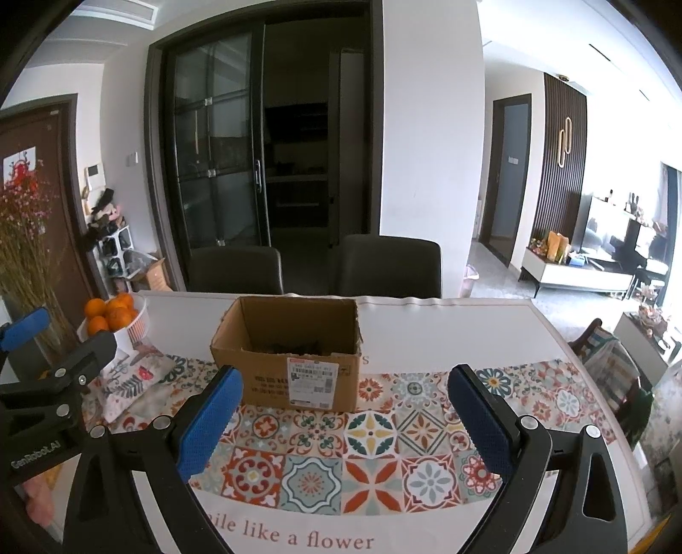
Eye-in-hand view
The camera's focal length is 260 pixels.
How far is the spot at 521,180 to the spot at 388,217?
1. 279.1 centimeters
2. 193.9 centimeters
1
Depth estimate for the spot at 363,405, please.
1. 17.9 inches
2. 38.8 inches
1
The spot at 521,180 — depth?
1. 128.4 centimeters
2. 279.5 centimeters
2
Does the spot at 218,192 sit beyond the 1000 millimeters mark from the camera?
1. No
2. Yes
2
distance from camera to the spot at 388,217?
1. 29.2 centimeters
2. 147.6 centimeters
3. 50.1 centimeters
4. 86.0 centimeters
2
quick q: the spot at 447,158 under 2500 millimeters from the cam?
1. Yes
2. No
1
